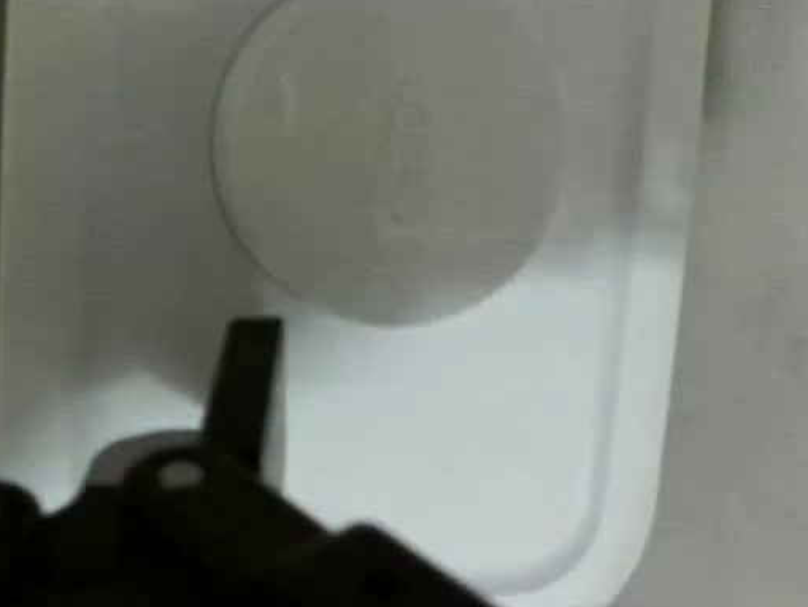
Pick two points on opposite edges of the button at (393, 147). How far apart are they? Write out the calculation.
Physical size: about 5.3 cm
Edges: (214, 131), (558, 162)
Apparent size = sqrt((558 - 214)^2 + (162 - 131)^2) = 345 px
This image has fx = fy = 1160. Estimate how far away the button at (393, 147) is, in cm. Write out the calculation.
Depth = focal length * physical size / apparent size = 1160 * 5.3 / 345 = 17.8 cm
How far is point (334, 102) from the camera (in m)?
0.172
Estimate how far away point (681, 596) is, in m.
0.239
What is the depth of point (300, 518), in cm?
10.7
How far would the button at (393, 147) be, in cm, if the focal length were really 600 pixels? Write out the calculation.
Depth = focal length * physical size / apparent size = 600 * 5.3 / 345 = 9.2 cm
